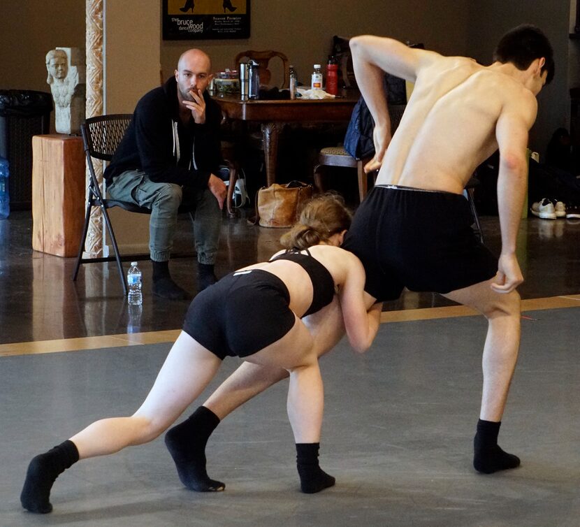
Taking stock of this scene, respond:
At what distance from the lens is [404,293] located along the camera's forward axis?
9.14 metres

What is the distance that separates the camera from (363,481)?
15.5 feet

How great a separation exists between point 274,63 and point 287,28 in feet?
1.31

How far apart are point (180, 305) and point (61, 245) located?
2.16 m

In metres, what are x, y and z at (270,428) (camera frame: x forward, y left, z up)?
(5.44, 0.06, -0.49)

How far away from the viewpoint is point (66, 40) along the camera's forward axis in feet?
52.7

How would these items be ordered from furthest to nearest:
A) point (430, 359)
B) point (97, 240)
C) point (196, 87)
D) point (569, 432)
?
point (97, 240) → point (196, 87) → point (430, 359) → point (569, 432)

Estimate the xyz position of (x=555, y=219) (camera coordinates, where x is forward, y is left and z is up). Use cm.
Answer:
(1360, -196, 33)

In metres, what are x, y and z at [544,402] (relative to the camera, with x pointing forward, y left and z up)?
(5.99, -0.83, -0.45)

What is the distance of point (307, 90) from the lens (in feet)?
45.8

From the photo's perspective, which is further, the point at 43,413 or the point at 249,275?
the point at 43,413

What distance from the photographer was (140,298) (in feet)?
28.4

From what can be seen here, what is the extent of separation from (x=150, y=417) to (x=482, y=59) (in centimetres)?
1481

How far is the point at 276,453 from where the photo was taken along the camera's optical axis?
5077 mm

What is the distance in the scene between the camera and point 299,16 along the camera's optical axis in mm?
17660

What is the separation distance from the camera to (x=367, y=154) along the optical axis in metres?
12.3

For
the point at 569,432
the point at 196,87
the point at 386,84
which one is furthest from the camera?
the point at 386,84

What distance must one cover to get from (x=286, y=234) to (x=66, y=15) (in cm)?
1147

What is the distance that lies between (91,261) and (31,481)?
17.8 ft

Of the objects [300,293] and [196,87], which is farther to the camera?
[196,87]

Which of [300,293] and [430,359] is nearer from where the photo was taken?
[300,293]

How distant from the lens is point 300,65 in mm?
17633

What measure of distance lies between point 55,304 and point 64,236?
6.71ft
